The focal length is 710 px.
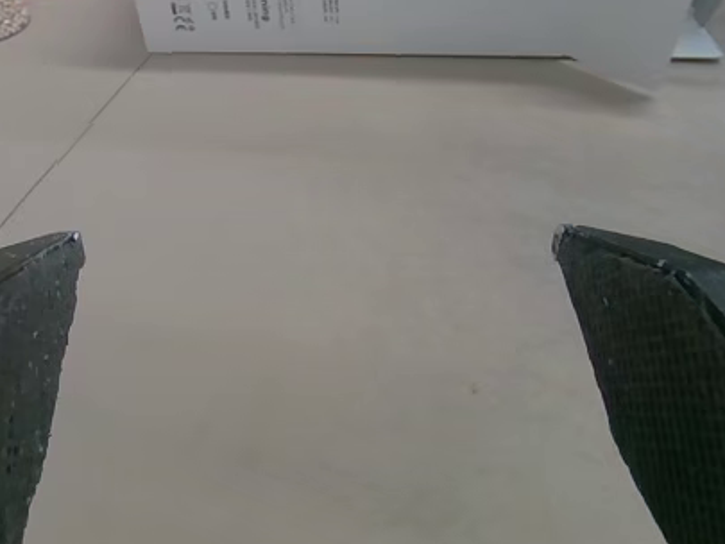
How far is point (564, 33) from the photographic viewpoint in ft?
1.249

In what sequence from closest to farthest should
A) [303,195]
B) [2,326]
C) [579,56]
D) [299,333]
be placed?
[2,326]
[299,333]
[303,195]
[579,56]

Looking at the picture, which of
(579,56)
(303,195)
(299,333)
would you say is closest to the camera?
(299,333)

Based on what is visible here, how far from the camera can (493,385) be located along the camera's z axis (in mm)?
238

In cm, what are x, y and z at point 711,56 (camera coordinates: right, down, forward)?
(19.2, -12.0, 39.8)

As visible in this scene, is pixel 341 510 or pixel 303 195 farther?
pixel 303 195

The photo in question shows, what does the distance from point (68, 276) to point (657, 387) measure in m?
0.074

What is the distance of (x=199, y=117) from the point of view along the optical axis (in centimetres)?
35.7

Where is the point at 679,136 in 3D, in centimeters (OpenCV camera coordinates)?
(15.0, -6.5, 34.6)

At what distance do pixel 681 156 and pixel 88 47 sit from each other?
33.8 cm

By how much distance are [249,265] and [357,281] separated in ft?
0.141

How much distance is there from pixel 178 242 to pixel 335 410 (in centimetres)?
10.5

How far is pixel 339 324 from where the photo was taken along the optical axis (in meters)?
0.255

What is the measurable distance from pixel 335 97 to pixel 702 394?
318 mm

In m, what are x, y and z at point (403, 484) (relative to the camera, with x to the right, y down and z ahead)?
(0.011, 0.061, 0.211)

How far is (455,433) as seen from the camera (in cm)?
22.5

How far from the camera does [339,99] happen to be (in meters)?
0.370

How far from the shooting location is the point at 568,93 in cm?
37.4

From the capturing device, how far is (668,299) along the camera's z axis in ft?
0.262

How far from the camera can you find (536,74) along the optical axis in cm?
38.9

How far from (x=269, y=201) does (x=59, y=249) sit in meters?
0.221

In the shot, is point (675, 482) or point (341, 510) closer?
point (675, 482)

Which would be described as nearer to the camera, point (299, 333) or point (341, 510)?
point (341, 510)
